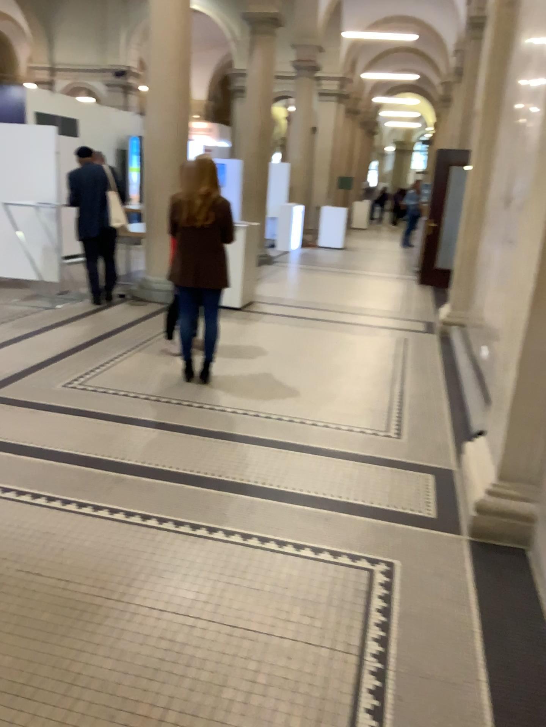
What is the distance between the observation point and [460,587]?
8.09ft

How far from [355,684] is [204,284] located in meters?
3.02

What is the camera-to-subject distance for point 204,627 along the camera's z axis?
7.03 feet

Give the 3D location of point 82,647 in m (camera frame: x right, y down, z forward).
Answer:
(-0.63, 0.95, 2.02)

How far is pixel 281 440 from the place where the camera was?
3723mm

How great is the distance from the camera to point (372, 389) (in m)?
4.71

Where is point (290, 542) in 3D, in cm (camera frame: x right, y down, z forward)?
(7, 80, 268)

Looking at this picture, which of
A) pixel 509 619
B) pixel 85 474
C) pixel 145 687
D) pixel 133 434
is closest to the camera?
pixel 145 687

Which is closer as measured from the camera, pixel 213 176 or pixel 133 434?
pixel 133 434

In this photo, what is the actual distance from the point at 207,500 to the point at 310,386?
1.86m

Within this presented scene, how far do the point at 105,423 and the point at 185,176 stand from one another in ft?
5.95

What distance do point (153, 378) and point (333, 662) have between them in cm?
293

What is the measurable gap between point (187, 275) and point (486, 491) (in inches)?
99.4

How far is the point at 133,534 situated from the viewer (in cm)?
266

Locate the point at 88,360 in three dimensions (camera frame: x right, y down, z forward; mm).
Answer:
(-1486, -6, 4879)

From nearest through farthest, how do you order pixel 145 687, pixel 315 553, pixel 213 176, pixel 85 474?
pixel 145 687 < pixel 315 553 < pixel 85 474 < pixel 213 176

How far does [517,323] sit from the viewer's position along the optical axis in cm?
276

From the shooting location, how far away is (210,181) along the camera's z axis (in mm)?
4285

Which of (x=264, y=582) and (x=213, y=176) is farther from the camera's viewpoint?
(x=213, y=176)

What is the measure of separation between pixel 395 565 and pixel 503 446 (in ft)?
2.54

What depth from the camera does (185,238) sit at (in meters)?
4.29

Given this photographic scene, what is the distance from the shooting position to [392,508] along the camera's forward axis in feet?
9.96

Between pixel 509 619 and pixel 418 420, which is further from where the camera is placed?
pixel 418 420
